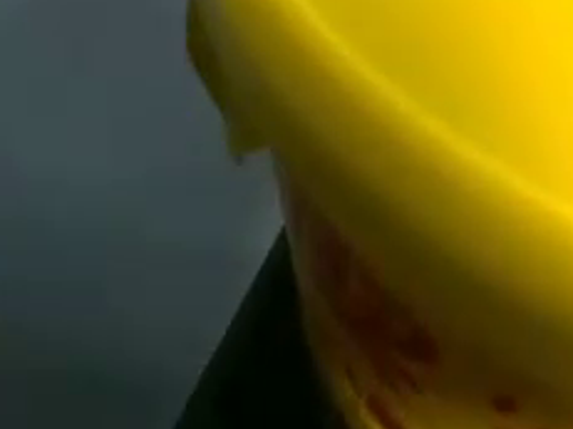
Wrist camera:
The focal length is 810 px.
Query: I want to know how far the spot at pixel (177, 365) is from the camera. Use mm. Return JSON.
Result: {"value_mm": 242}
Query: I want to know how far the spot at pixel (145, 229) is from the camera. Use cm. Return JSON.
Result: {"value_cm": 26.7}
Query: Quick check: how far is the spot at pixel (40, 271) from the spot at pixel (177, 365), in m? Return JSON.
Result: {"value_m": 0.051}
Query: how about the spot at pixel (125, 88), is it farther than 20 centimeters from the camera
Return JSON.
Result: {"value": true}
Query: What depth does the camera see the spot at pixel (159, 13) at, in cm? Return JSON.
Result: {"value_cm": 31.8}
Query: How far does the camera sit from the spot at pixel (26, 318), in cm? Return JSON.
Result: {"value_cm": 25.0}
